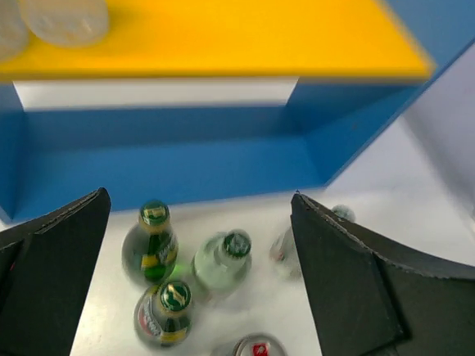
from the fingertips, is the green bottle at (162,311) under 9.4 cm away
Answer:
No
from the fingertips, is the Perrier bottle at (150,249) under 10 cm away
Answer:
No
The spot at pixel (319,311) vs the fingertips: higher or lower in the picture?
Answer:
Lower
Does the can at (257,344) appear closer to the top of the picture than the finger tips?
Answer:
No
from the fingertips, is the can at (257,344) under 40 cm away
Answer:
Yes
